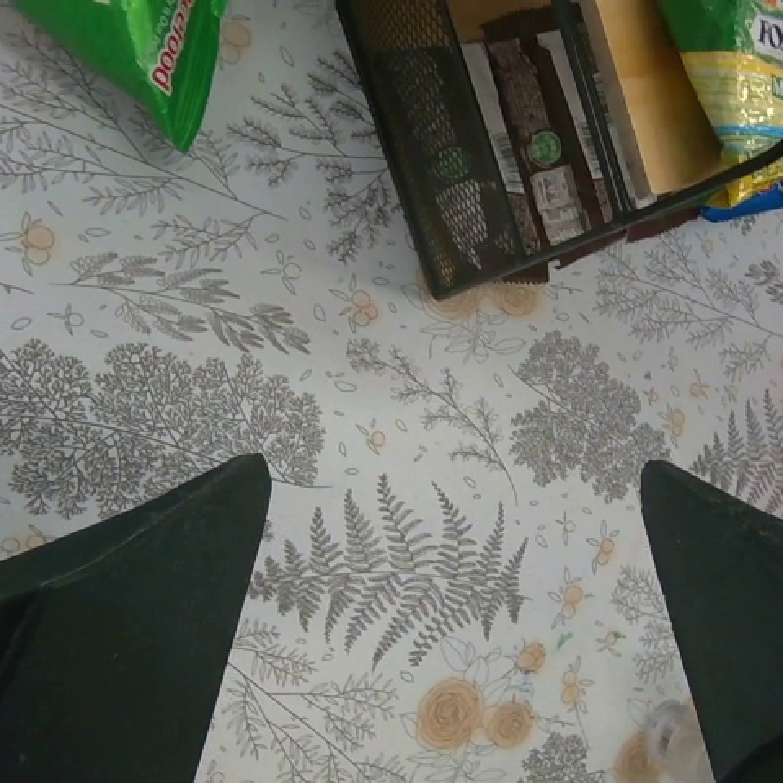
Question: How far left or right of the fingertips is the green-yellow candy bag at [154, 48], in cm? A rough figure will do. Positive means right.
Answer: -12

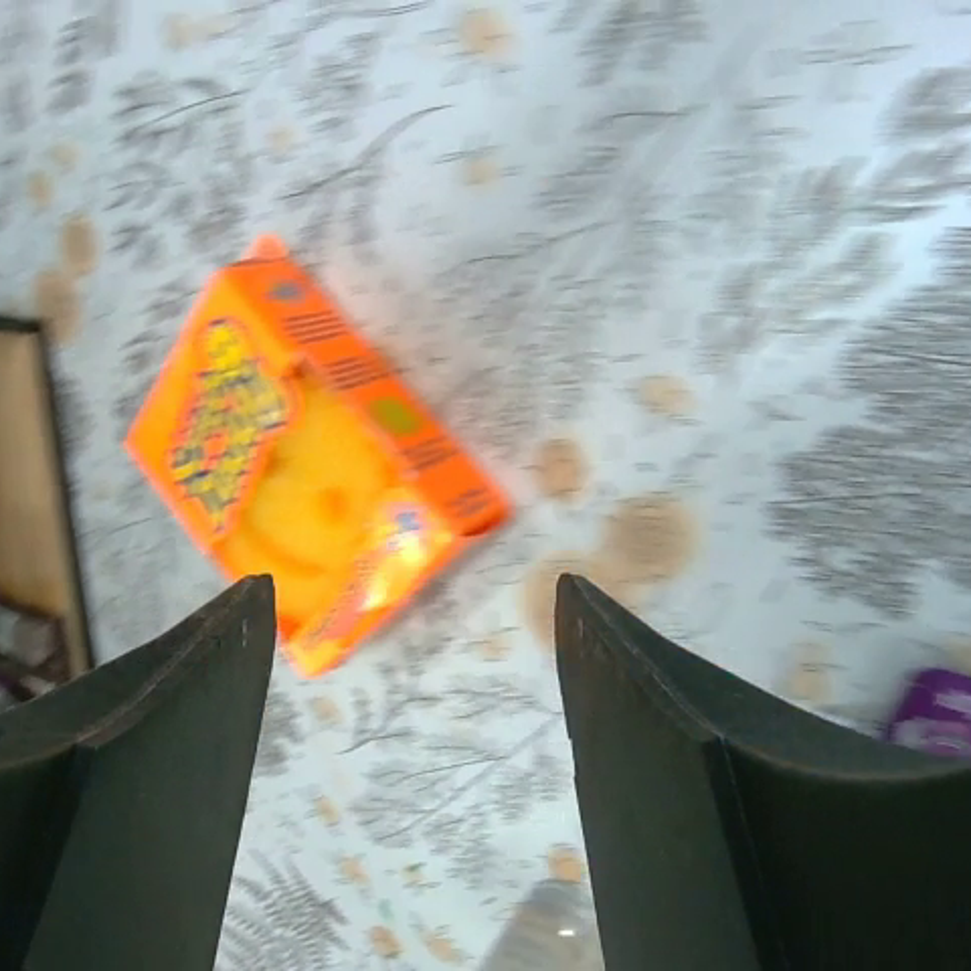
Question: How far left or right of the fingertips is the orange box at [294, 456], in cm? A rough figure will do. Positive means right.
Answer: -5

